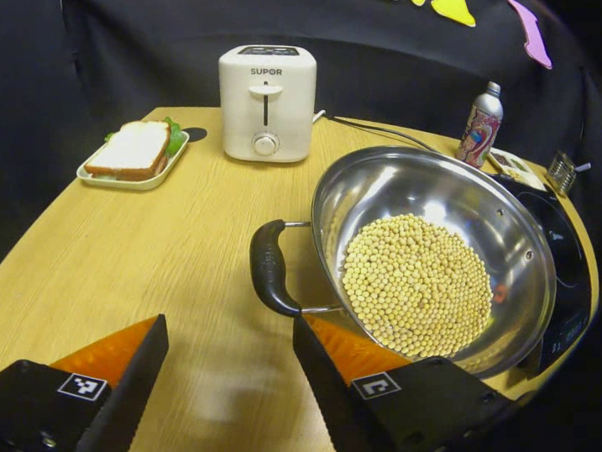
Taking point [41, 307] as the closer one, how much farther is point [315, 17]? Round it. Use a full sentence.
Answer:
The depth of point [315, 17] minus the depth of point [41, 307] comes out to 22 cm.
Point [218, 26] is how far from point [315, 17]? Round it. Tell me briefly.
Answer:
Going straight from point [315, 17] to point [218, 26] covers 19 cm.
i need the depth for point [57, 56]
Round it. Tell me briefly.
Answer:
Point [57, 56] is at a depth of 28 cm.
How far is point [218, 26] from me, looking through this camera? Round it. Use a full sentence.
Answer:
From where the picture was taken, point [218, 26] is about 36 cm away.
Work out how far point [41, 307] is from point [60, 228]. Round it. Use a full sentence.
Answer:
Point [60, 228] lies at a distance from point [41, 307] of about 11 cm.
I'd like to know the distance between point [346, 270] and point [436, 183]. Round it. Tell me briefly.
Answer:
distance from point [346, 270] to point [436, 183] is roughly 15 cm
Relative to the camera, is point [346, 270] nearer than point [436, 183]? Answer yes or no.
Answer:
yes
